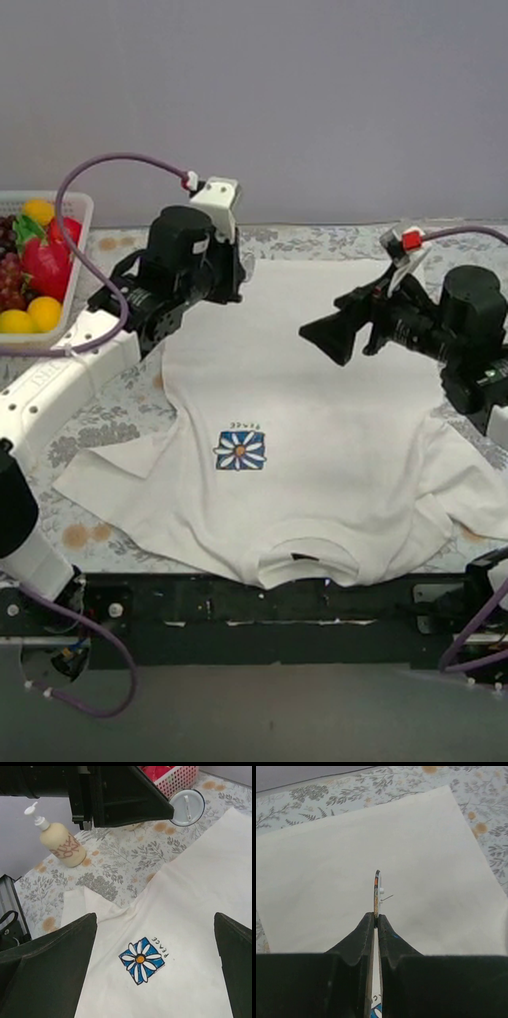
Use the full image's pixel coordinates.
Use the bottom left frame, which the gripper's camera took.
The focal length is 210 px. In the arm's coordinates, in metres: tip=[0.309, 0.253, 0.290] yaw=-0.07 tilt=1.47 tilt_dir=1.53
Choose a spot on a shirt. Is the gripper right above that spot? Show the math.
Shirt: at (243, 883)
Going straight down, the gripper lands at: (204, 986)
Gap right in the picture: about 0.104 m
Gap up in the picture: about 0.193 m
Picture right, in the arm's axes = (cos(yaw), sin(yaw)) = (cos(-0.07), sin(-0.07)) = (0.998, -0.070)
Picture up, in the arm's axes = (-sin(yaw), cos(yaw)) = (0.070, 0.998)
Move = gap right * picture right + gap up * picture up = 0.104 * (0.998, -0.070) + 0.193 * (0.070, 0.998) = (0.117, 0.185) m
Goal = tip + move = (0.309, 0.253) + (0.117, 0.185) = (0.426, 0.438) m
Length of the move = sqrt(0.117^2 + 0.185^2) = 0.219 m
Lined up (within 0.02 m)? 0.219 >= 0.02, so no
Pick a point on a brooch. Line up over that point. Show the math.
Brooch: at (186, 807)
Going straight down, the gripper lands at: (204, 986)
Gap right in the picture: about 0.030 m (as if seen from straight overhead; perspective puts the point's pixel left of the landing spot)
Gap up in the picture: about 0.139 m
Picture right, in the arm's axes = (cos(yaw), sin(yaw)) = (cos(-0.07), sin(-0.07)) = (0.998, -0.070)
Picture up, in the arm's axes = (-sin(yaw), cos(yaw)) = (0.070, 0.998)
Move = gap right * picture right + gap up * picture up = 0.030 * (0.998, -0.070) + 0.139 * (0.070, 0.998) = (0.040, 0.137) m
Goal = tip + move = (0.309, 0.253) + (0.040, 0.137) = (0.349, 0.390) m
Length of the move = sqrt(0.040^2 + 0.137^2) = 0.143 m
Already lined up (within 0.02 m)? 0.143 >= 0.02, so no
